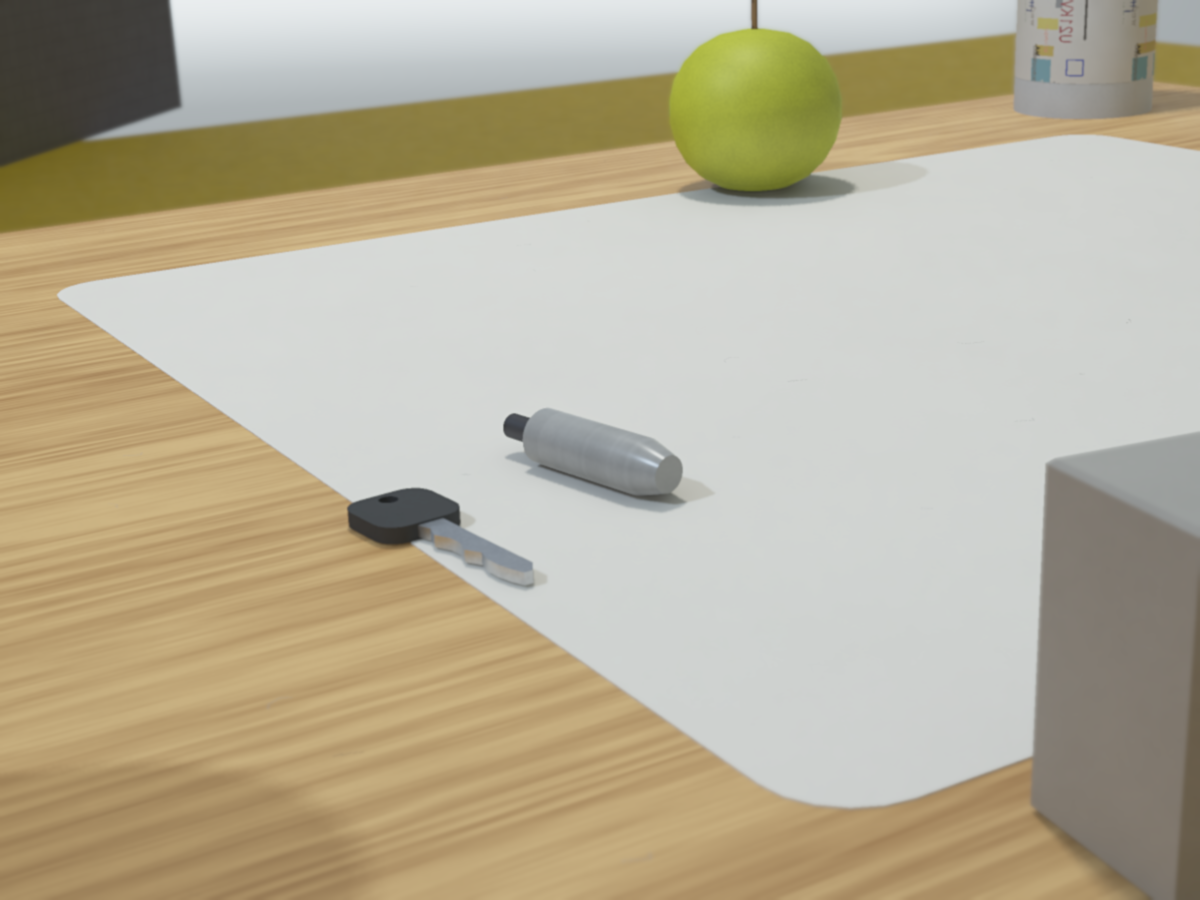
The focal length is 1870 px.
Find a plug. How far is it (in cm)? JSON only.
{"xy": [596, 451], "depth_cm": 37.2}
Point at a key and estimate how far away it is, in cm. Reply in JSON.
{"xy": [435, 525], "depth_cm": 35.2}
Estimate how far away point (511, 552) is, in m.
0.338
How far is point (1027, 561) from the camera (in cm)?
33.3
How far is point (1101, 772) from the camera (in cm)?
23.5
